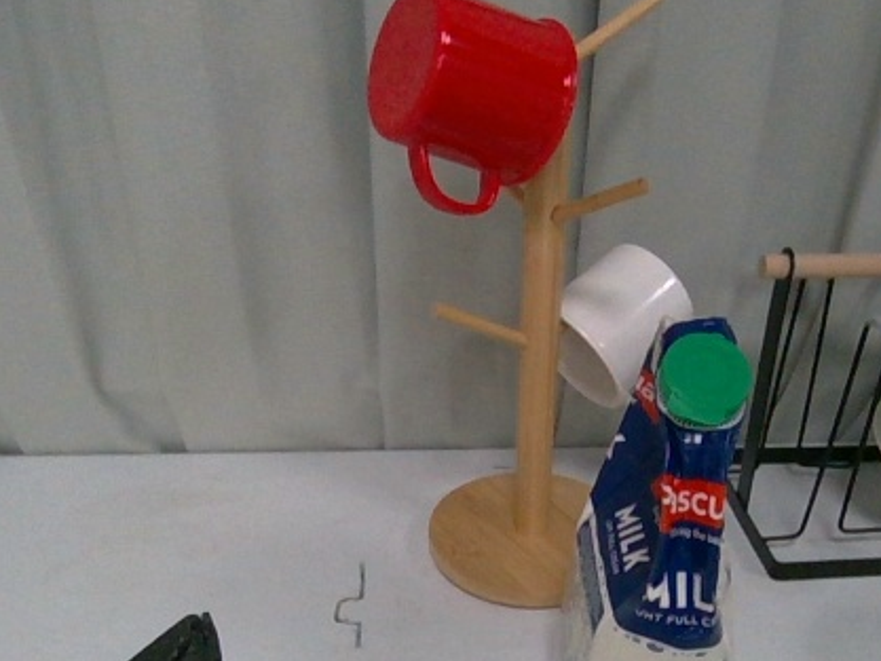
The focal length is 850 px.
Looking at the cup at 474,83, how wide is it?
88 mm
